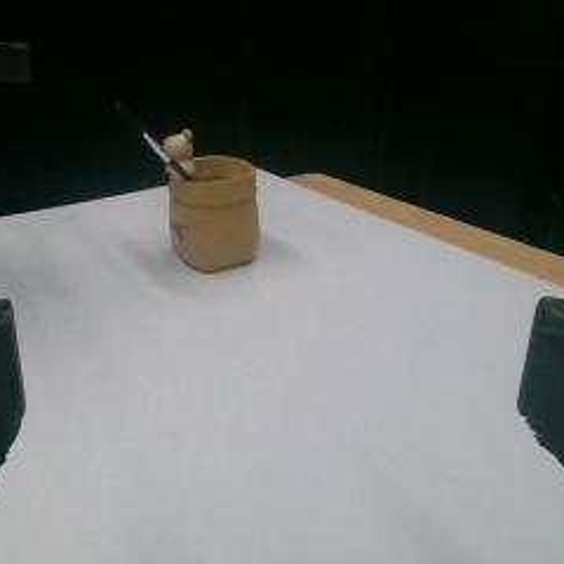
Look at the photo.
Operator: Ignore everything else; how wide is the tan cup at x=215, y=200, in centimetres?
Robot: 7.1 centimetres
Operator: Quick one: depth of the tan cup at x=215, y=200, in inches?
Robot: 15.6 inches
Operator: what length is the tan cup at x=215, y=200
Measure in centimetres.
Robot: 10.0 centimetres
